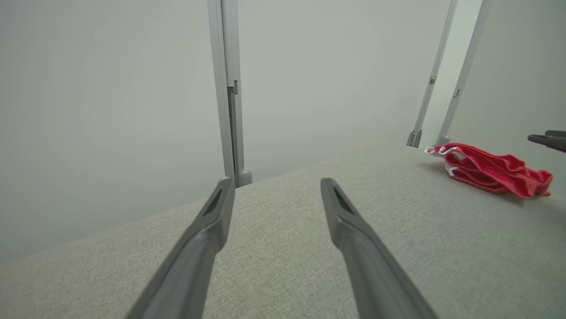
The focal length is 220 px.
Between the spot at (458, 71) and the garment located at (491, 170), the one lying at greater depth is the spot at (458, 71).
Ranking the spot at (100, 179) and the spot at (420, 71) by depth, the farther comes out as the spot at (420, 71).
The spot at (259, 160) appears at a camera distance of 27.6 inches.
The estimated depth of the spot at (367, 87) from the camera is 33.1 inches.
The spot at (380, 91) and the garment located at (491, 170) sit about 25.8 inches from each other.
Relative to the camera, the spot at (391, 98) sits at a depth of 37.8 inches.
